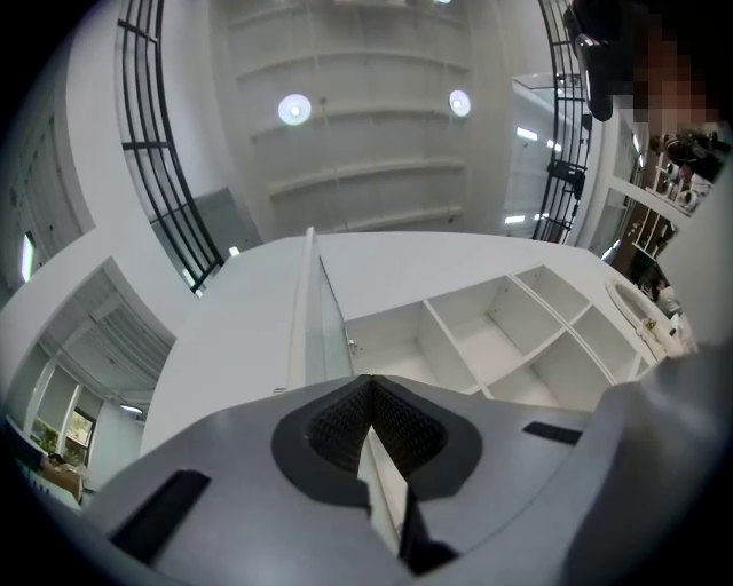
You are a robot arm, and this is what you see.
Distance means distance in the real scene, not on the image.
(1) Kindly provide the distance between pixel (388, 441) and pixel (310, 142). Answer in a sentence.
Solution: Measured point to point, pixel (388, 441) and pixel (310, 142) are 436.2 cm apart.
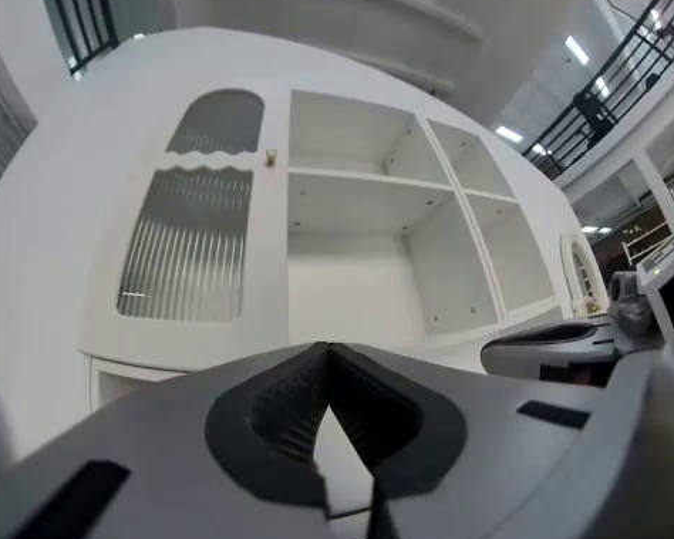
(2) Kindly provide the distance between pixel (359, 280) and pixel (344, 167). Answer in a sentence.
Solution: Measured point to point, pixel (359, 280) and pixel (344, 167) are 41.0 cm apart.
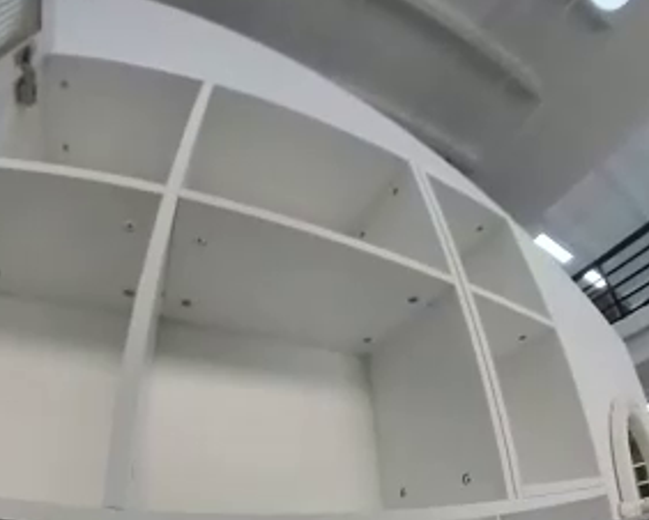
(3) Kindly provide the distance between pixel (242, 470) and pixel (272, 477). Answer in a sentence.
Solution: Measured point to point, pixel (242, 470) and pixel (272, 477) are 4.6 cm apart.
